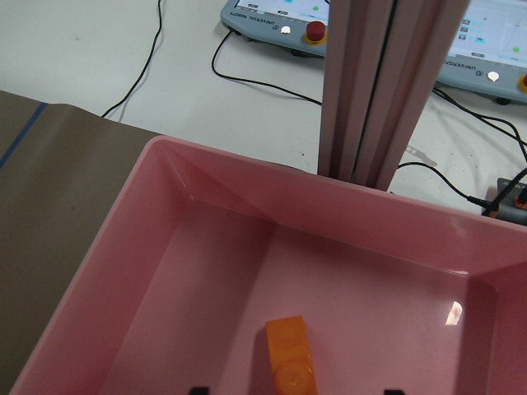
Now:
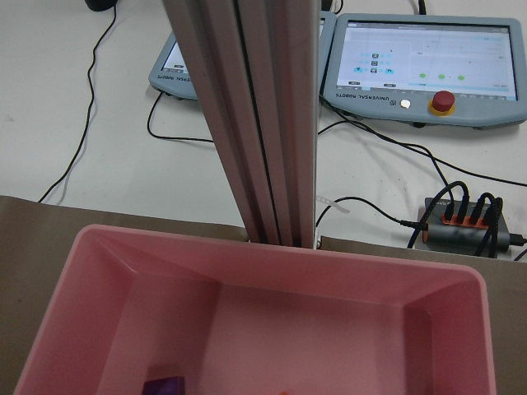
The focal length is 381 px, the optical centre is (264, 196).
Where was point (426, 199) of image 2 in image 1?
[499, 179]
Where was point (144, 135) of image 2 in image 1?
[207, 72]
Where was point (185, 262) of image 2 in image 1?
[247, 193]
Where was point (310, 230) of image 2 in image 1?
[389, 178]
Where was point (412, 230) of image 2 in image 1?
[481, 208]
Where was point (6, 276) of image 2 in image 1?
[62, 183]
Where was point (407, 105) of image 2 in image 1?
[494, 78]
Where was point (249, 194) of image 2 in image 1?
[338, 124]
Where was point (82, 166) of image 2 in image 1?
[142, 94]
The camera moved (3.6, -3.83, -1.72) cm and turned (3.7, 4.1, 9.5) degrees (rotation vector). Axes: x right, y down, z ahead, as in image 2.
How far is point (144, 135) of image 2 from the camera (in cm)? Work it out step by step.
Match in image 1: (207, 72)
Lens distortion: small
Without the rotation = (207, 72) rotated by (-3.7, -4.1, -9.5) degrees = (162, 110)
Parallax in y = 110 - 135 = -25 px
Pixels from centre = 110 - 196 = -86 px
Depth = (focal length × move down - pixels from centre × move ahead) / parallax = (381 × (-3.83) - (-86) × (-1.72)) / (-25) = (-1459.23 - 147.92) / (-25) = -1607.15 / (-25) = 64.3 cm
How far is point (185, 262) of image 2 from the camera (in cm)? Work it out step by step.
Match in image 1: (247, 193)
Lens distortion: small
Without the rotation = (247, 193) rotated by (-3.7, -4.1, -9.5) degrees = (221, 223)
Parallax in y = 223 - 262 = -39 px
Pixels from centre = 223 - 196 = 27 px
Depth = (focal length × move down - pixels from centre × move ahead) / parallax = (381 × (-3.83) - 27 × (-1.72)) / (-39) = (-1459.23 - (-46.44)) / (-39) = -1412.79 / (-39) = 36.2 cm
